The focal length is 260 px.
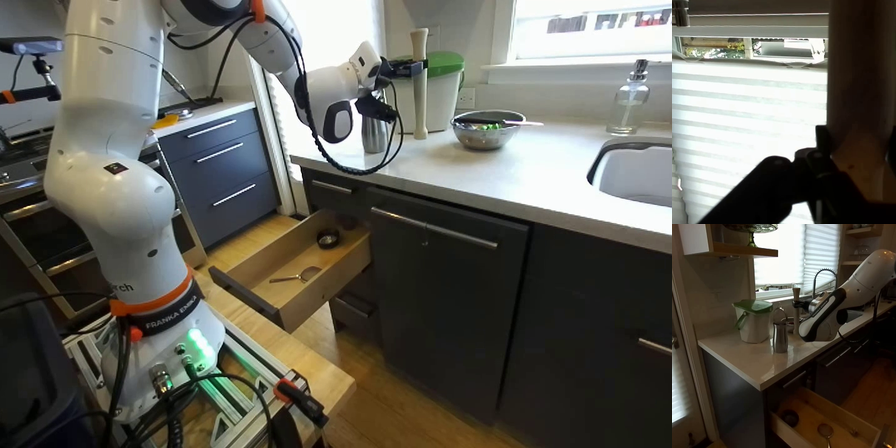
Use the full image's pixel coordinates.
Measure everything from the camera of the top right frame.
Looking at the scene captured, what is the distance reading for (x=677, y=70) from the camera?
0.874 meters

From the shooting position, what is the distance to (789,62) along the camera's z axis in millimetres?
708

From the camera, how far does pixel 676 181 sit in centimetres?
106.5

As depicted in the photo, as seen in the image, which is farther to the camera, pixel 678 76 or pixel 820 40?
pixel 678 76

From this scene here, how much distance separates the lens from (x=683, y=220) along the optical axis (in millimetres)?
1126

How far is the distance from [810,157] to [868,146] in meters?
0.044

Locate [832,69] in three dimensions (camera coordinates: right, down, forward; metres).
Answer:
(0.028, -0.025, 0.149)

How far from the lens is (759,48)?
0.791m

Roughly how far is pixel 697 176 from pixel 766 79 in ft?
1.639

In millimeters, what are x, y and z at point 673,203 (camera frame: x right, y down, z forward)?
(-447, 375, 1115)

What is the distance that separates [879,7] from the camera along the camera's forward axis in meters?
0.131

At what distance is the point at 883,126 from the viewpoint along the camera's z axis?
0.148m

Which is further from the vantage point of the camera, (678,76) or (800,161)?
(678,76)

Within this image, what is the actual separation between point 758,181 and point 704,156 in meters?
0.904

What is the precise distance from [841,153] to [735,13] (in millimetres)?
594

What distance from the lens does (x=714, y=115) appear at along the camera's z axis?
34.54 inches

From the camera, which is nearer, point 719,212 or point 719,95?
point 719,212

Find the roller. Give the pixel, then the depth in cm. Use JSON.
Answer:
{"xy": [861, 70], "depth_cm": 13.9}
